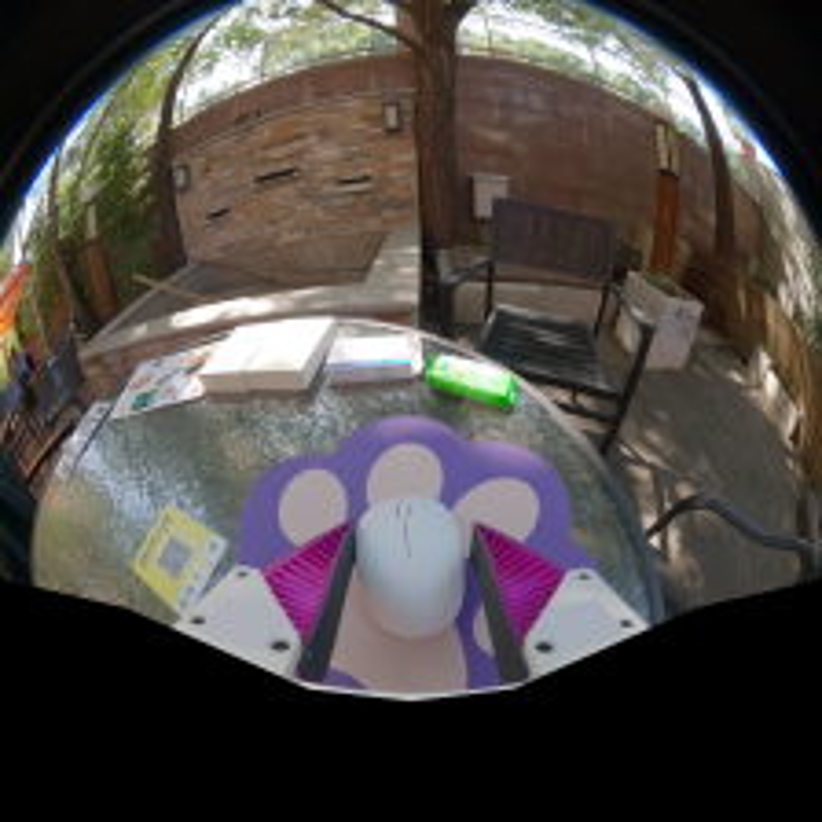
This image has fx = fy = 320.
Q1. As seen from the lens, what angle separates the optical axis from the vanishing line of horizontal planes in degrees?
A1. 43

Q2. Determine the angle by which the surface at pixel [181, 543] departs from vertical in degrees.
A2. 90

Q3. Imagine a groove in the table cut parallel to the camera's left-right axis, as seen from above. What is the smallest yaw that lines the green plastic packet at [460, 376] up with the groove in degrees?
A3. 23

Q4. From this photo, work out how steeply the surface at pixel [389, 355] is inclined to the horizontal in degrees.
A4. 3

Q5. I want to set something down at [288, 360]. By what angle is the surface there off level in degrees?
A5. 3

